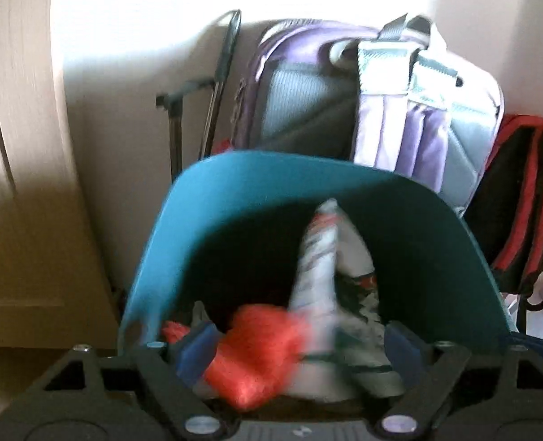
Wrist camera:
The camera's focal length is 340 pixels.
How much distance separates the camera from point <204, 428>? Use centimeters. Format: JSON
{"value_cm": 5.6}
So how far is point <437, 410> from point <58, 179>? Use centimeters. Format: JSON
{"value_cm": 60.8}
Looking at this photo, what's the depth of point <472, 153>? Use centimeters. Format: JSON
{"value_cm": 33.7}
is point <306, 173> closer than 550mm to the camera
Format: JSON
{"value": true}
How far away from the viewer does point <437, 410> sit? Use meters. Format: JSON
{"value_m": 0.057}
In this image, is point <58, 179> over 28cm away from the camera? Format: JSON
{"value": true}
